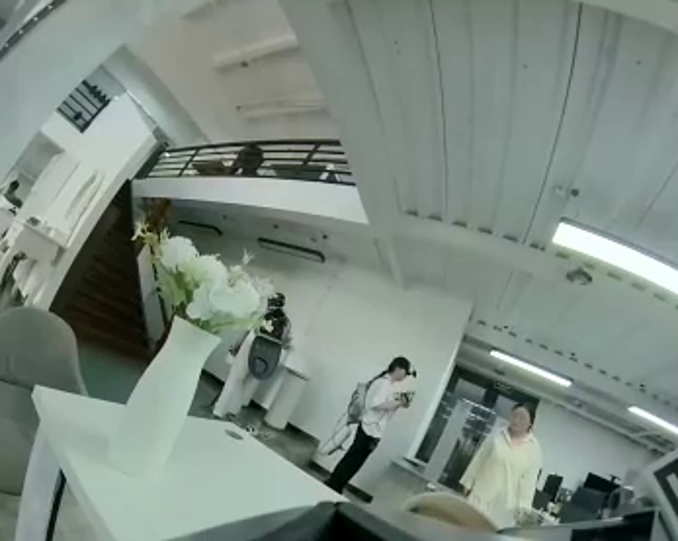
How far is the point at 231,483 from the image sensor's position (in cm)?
42.1

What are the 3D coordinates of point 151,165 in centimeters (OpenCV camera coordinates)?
(-395.5, -248.2, 586.4)

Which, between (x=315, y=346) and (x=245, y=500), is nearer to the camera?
(x=245, y=500)

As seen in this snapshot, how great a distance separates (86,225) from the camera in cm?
216.9

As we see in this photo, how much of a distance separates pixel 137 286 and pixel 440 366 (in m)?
4.09

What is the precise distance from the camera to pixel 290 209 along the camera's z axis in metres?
3.54

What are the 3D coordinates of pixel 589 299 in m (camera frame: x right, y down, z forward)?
(2.467, 0.140, 2.454)

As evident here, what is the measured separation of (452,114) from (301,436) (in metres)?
3.59

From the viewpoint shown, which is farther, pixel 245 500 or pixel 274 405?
pixel 274 405

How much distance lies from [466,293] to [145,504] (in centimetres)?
387.1

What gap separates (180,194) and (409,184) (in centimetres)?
374.3

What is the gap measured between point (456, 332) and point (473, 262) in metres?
0.94

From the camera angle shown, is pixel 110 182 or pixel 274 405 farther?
pixel 274 405

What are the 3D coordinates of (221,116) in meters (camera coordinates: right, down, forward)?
(-2.418, -3.411, 6.073)

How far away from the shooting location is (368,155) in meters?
2.35

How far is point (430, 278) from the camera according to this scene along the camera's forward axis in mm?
3763

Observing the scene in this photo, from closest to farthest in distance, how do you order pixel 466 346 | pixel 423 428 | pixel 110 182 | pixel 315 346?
pixel 110 182 → pixel 423 428 → pixel 315 346 → pixel 466 346

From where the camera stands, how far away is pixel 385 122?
2.18 m

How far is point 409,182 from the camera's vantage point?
2.60 m

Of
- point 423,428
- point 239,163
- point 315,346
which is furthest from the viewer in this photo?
point 239,163

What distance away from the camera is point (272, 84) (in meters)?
5.54

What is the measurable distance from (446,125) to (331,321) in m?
2.70

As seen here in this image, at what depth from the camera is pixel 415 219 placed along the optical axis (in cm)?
292.7
